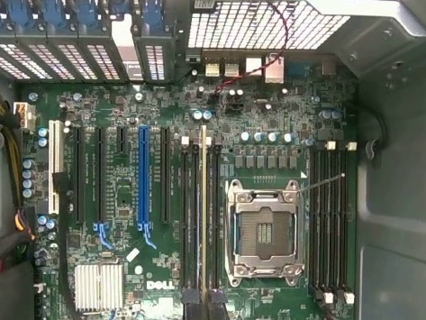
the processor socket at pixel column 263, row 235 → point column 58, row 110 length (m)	0.229
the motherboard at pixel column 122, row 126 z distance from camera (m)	0.327
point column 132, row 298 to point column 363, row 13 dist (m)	0.293
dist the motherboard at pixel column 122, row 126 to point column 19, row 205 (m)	0.123
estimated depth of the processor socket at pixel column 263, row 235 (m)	0.342
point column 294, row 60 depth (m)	0.340
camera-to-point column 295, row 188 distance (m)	0.350
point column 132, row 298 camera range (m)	0.325
